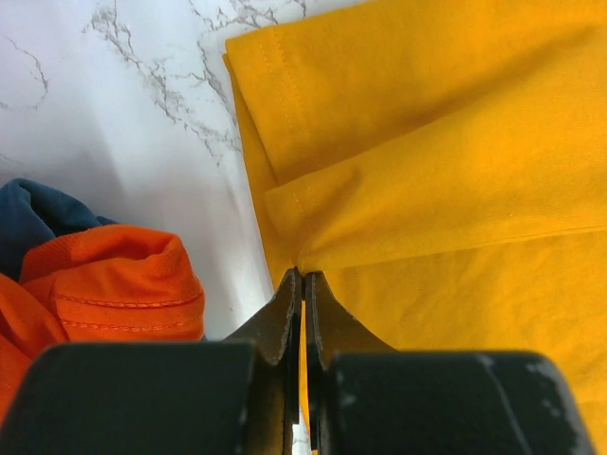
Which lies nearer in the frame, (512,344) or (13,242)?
(13,242)

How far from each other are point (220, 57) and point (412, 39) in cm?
8.1

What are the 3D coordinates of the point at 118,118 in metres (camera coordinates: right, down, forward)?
(-0.087, -0.050, 0.168)

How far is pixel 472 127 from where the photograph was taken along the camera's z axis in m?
0.144

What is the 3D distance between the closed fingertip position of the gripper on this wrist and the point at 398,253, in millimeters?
40

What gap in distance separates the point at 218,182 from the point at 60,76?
0.084 meters

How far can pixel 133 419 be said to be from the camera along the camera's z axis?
0.030m

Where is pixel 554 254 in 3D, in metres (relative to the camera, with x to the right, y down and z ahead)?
(0.112, 0.012, 0.168)

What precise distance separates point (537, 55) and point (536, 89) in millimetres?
15

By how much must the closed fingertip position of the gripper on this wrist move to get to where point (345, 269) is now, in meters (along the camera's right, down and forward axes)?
(0.018, 0.000, 0.020)

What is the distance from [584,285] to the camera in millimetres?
171

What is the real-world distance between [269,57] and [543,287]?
160 mm

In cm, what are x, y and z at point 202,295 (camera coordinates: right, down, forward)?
(-3.8, 2.4, 13.3)

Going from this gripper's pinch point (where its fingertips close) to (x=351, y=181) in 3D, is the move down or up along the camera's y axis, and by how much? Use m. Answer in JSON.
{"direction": "up", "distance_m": 0.038}

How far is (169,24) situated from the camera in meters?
0.158

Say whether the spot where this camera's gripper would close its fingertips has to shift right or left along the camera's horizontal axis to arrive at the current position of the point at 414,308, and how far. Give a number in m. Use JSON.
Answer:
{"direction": "right", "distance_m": 0.051}

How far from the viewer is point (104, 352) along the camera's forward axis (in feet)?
0.110

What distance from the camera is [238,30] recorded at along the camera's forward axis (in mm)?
157

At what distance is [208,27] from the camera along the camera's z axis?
157 millimetres

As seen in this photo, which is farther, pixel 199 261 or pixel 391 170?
pixel 199 261

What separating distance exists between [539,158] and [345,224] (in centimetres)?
8.2

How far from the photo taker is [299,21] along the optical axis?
0.152 meters

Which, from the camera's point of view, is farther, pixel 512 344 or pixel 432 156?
pixel 512 344

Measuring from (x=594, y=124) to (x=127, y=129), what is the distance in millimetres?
198

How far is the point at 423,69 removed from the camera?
0.151 meters
